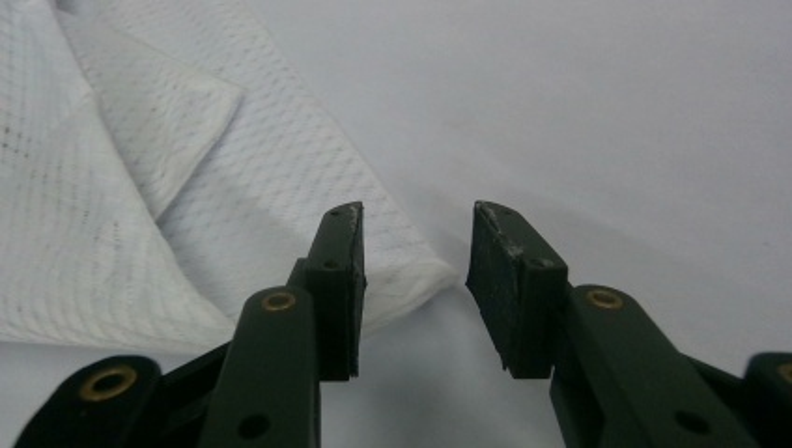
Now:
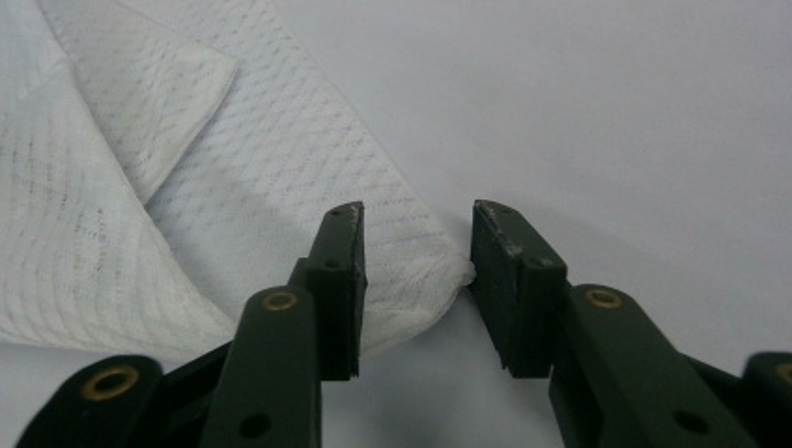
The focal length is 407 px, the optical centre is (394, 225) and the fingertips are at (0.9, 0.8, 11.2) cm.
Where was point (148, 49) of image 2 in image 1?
[162, 80]
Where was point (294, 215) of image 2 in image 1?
[292, 229]
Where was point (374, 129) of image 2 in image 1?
[362, 150]
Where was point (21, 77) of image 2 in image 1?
[53, 109]
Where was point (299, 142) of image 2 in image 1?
[296, 163]
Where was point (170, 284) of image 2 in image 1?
[173, 285]
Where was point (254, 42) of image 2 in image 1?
[256, 73]
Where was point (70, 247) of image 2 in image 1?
[88, 256]
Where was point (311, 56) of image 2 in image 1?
[306, 85]
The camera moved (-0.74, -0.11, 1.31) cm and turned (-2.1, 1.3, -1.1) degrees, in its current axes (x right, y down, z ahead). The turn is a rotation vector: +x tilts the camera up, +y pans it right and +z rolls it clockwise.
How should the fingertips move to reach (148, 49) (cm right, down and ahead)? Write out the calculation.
In image 1: (162, 80)
Lens distortion: small
With the camera's turn undone = (162, 80) rotated by (2.1, -1.3, 1.1) degrees = (149, 56)
Shift in y = 56 − 49 = 7 px, too small to triangulate
Depth ≈ 16.2 cm
Right of the camera = (x − centre x) × depth / focal length = (148 − 394) × 16.2 / 407 = -9.8 cm
Down from the camera = (y − centre y) × depth / focal length = (49 − 225) × 16.2 / 407 = -7.0 cm
From the fingertips = (right, down, depth) − fingertips = (-9.8, -7.0, 16.2) − (0.9, 0.8, 11.2) = (-10.7, -7.8, 5.0) cm
If I closed now, would that point be between the fingertips? no
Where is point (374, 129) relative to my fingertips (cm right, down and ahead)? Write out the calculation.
In image 1: (362, 150)
Lens distortion: small
With the camera's turn undone = (362, 150) rotated by (2.1, -1.3, 1.1) degrees = (354, 134)
Shift in x = 354 − 374 = -20 px
Pixels from centre = 354 − 394 = -40 px
Depth = (focal length × move right − pixels from centre × move ahead) / shift = (407 × (-0.74) − (-40) × 1.31) / (-20) = (-301.18 − (-52.4)) / (-20) = -248.78 / (-20) = 12.4 cm
Right of the camera = (x − centre x) × depth / focal length = (374 − 394) × 12.4 / 407 = -0.6 cm
Down from the camera = (y − centre y) × depth / focal length = (129 − 225) × 12.4 / 407 = -2.9 cm
From the fingertips = (right, down, depth) − fingertips = (-0.6, -2.9, 12.4) − (0.9, 0.8, 11.2) = (-1.5, -3.7, 1.2) cm
If I closed now, would that point be between the fingertips? no
